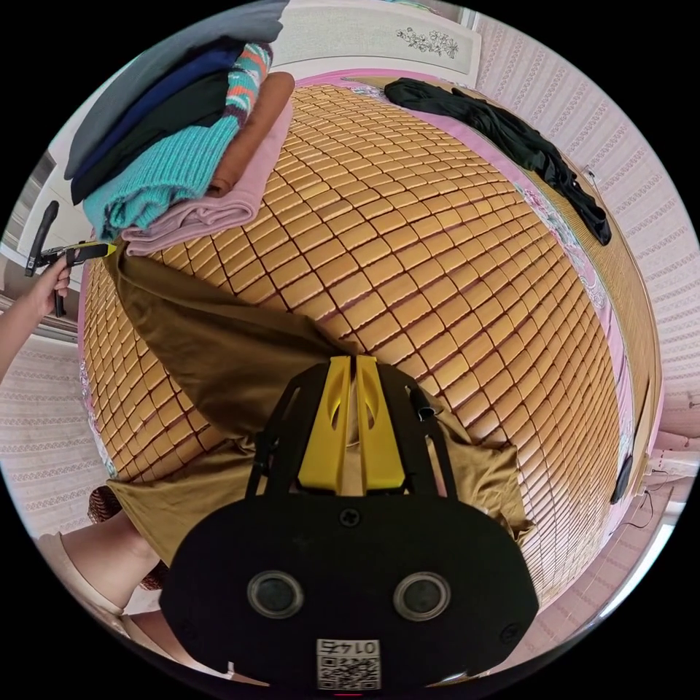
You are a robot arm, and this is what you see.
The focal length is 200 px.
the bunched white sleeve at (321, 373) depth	not in view
